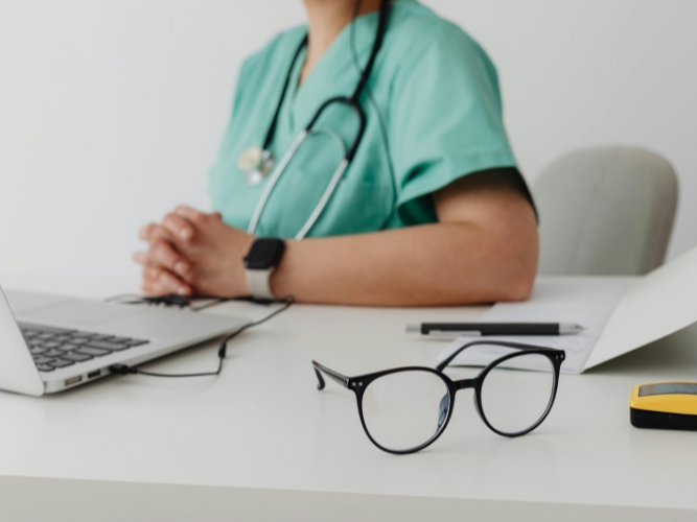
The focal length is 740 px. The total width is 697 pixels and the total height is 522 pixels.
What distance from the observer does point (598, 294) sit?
77 cm

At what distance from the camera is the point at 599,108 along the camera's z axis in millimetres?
2243

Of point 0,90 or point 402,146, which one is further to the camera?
point 0,90

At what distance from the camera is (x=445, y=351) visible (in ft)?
1.77

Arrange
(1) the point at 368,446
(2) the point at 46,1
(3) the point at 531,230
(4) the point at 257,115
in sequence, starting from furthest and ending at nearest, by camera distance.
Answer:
1. (2) the point at 46,1
2. (4) the point at 257,115
3. (3) the point at 531,230
4. (1) the point at 368,446

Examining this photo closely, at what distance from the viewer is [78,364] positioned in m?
0.48

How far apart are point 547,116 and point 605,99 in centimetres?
18

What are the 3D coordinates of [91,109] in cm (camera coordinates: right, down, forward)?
(-94, -56, 272)

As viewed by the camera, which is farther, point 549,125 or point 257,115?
point 549,125

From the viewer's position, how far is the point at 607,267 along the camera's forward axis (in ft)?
4.13

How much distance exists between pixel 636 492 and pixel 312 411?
0.18 metres

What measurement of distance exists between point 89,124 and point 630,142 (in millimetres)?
1882

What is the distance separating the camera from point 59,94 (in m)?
2.74

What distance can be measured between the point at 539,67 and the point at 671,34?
379mm

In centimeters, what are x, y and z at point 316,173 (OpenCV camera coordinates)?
(-4, -11, 97)

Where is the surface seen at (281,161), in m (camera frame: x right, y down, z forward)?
(-0.09, -0.14, 1.00)

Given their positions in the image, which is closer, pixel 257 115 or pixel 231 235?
pixel 231 235

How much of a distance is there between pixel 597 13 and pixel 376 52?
4.96ft

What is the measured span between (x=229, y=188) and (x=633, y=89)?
1601 mm

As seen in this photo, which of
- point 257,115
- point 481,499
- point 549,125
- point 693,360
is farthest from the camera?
point 549,125

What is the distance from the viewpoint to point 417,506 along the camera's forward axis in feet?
0.99

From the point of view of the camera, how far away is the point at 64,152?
2778 mm

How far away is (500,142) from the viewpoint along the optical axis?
801 mm
